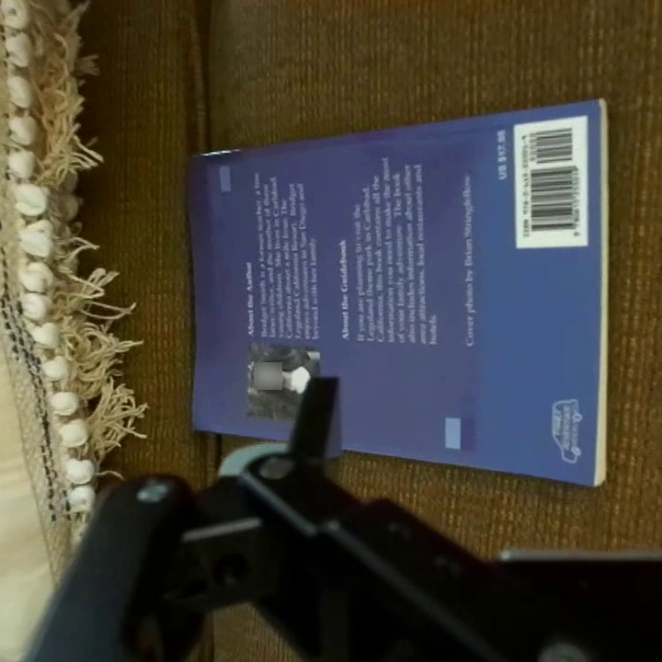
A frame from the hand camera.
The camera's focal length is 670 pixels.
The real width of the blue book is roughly 6.2 in.
